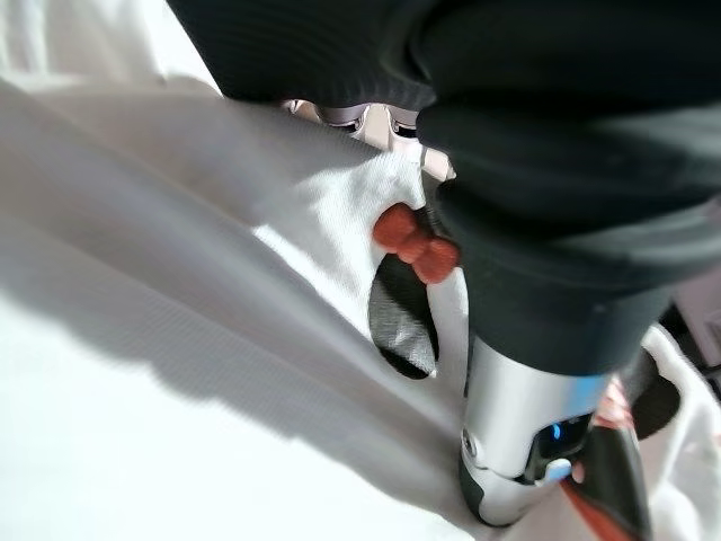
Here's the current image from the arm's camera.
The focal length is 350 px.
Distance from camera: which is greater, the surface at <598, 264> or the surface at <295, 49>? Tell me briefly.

The surface at <295, 49> is more distant.

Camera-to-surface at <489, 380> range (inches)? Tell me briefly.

I'd estimate 3.8 inches.

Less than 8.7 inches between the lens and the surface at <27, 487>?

Yep.

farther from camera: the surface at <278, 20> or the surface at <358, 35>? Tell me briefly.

I'd go with the surface at <278, 20>.

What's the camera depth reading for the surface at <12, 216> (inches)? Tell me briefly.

Its depth is about 4.0 inches.

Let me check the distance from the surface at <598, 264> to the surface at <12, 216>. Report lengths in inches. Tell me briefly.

Just about 5.9 inches.

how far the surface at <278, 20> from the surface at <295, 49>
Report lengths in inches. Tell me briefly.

Roughly 1.1 inches in a straight line.

